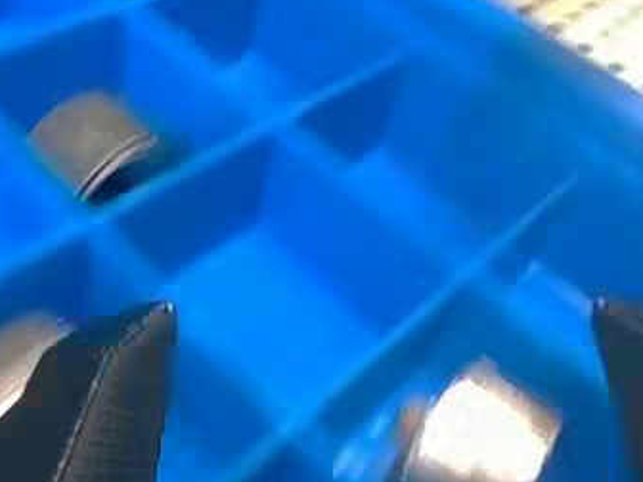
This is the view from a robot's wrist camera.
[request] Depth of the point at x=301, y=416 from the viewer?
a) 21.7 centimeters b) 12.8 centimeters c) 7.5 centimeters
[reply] b
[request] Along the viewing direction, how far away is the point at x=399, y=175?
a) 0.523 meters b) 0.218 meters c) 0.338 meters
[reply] b
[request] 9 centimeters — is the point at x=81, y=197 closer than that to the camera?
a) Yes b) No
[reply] b
